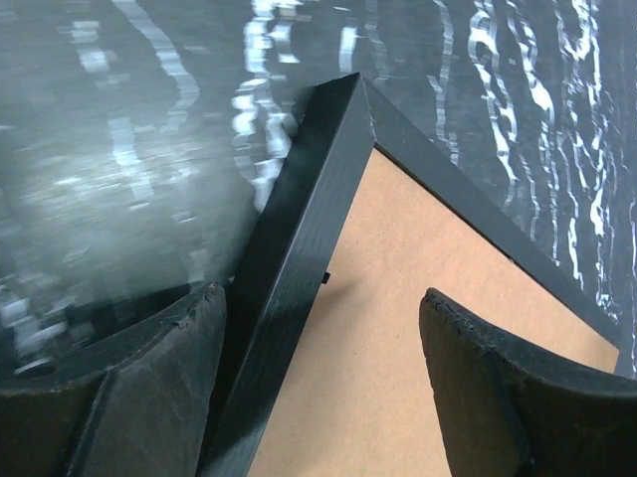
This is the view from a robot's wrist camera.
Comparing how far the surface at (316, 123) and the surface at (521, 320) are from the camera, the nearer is the surface at (316, 123).
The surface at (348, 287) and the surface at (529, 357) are 9 centimeters apart.
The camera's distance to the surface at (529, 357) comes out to 8 centimeters.
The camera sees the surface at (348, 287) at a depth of 17 centimeters.
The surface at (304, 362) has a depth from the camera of 16 centimeters.
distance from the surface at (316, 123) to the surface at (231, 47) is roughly 4 centimeters
